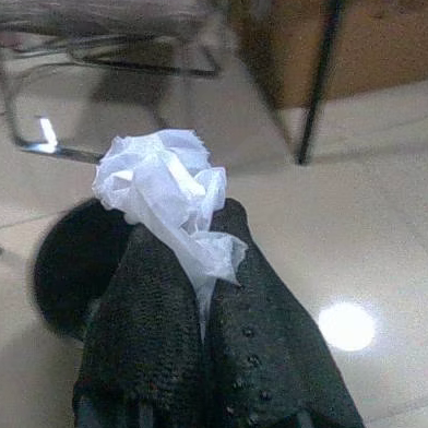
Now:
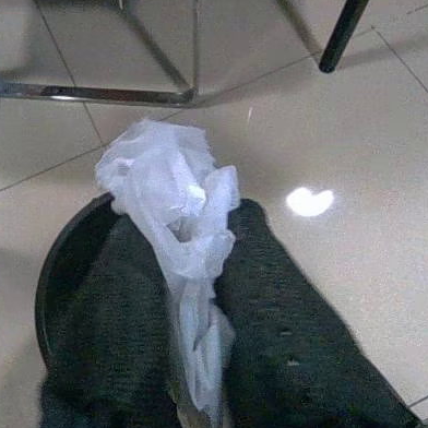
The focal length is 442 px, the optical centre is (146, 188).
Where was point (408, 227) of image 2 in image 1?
[349, 287]
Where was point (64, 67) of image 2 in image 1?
[103, 142]
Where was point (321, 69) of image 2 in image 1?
[298, 163]
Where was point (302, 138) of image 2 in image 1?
[272, 210]
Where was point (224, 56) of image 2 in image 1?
[222, 147]
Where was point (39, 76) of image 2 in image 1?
[83, 146]
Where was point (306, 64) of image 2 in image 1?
[287, 159]
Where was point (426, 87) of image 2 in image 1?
[379, 185]
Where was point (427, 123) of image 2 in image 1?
[377, 211]
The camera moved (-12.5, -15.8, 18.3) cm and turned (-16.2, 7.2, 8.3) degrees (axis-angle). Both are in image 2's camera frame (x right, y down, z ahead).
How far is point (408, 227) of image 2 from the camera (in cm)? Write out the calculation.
Match in image 1: (349, 287)
Lens distortion: small
Corrected for the turn = (349, 287) rotated by (16.2, -7.2, -8.3) degrees = (285, 134)
Parallax in x = 285 - 408 = -123 px
Pixels from centre = 285 - 146 = 139 px
Depth = (focal length × move right - pixels from centre × move ahead) / parallax = (442 × (-12.5) - 139 × 18.3) / (-123) = (-5525 - 2543.7) / (-123) = -8068.7 / (-123) = 65.6 cm
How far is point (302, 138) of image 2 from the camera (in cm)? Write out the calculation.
Match in image 1: (272, 210)
Lens distortion: small
Corrected for the turn = (272, 210) rotated by (16.2, -7.2, -8.3) degrees = (209, 70)
Parallax in x = 209 - 302 = -93 px
Pixels from centre = 209 - 146 = 63 px
Depth = (focal length × move right - pixels from centre × move ahead) / parallax = (442 × (-12.5) - 63 × 18.3) / (-93) = (-5525 - 1152.9) / (-93) = -6677.9 / (-93) = 71.8 cm
